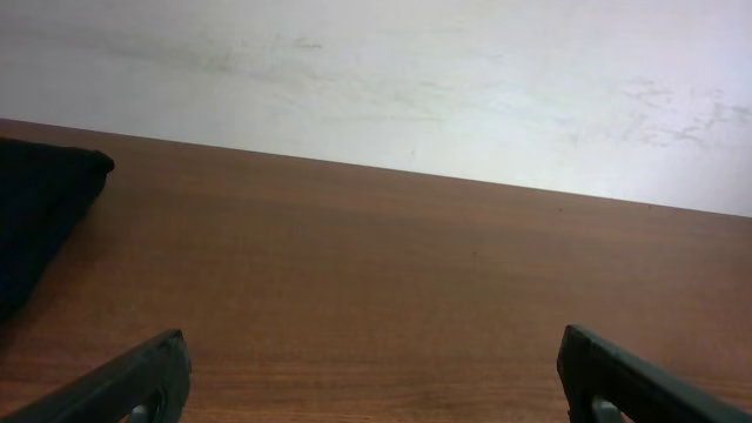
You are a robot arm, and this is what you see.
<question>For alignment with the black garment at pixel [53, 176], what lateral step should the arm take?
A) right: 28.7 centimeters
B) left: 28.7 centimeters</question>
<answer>B)</answer>
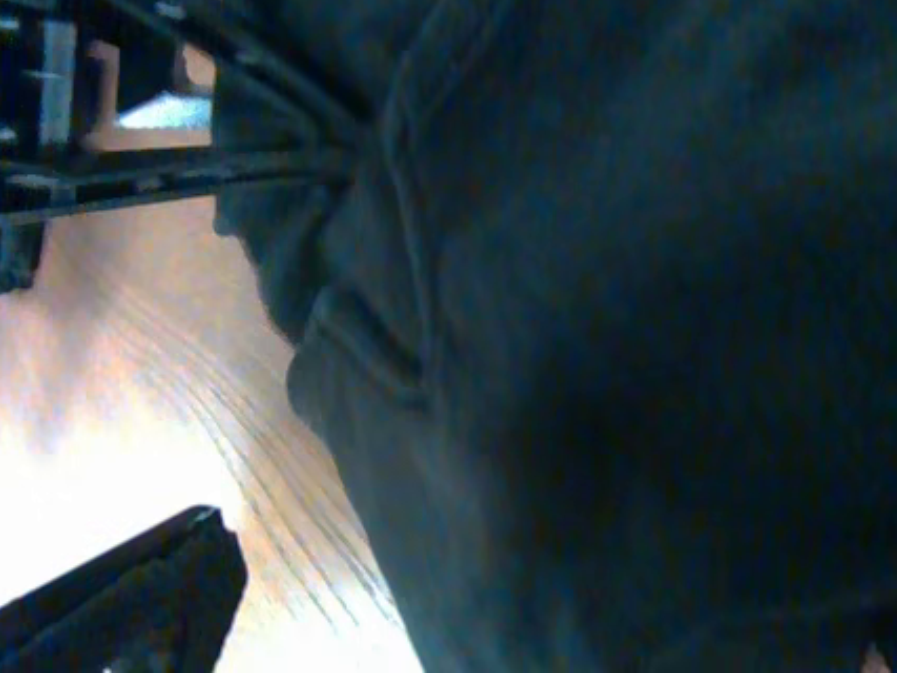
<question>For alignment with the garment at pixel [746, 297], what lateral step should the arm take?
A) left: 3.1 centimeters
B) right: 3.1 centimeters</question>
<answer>B)</answer>
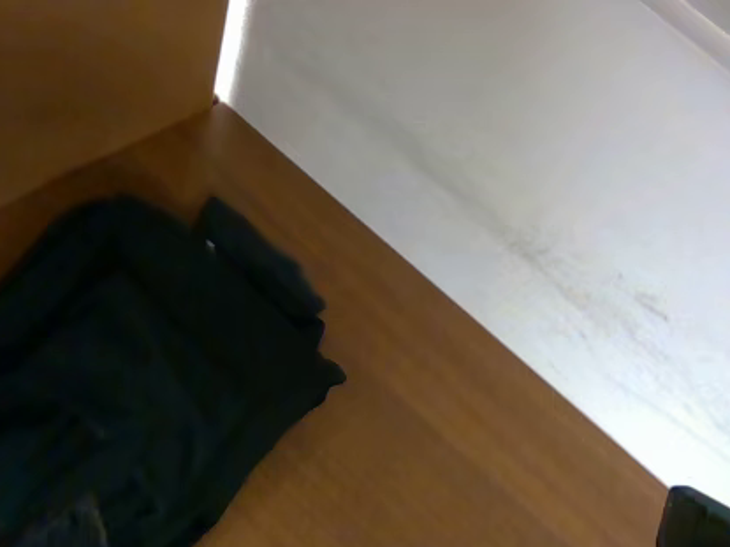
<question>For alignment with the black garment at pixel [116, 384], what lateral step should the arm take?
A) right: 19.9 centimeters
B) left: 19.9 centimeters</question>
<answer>B)</answer>
